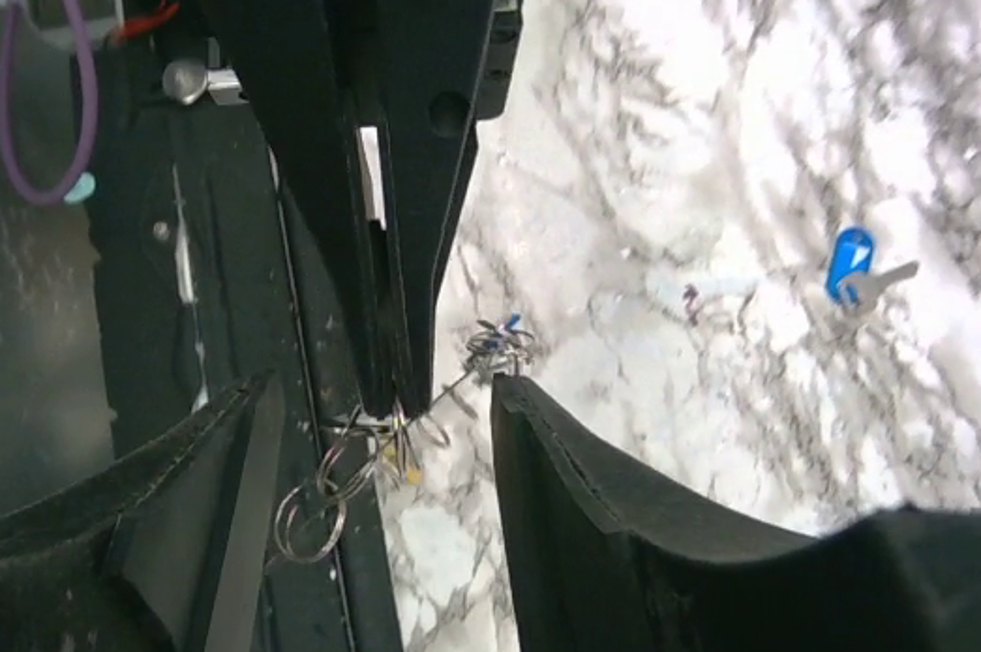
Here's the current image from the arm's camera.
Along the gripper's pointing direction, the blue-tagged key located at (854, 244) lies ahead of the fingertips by 228 millimeters.
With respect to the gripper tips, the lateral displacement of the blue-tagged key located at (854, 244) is 276 millimeters to the right.
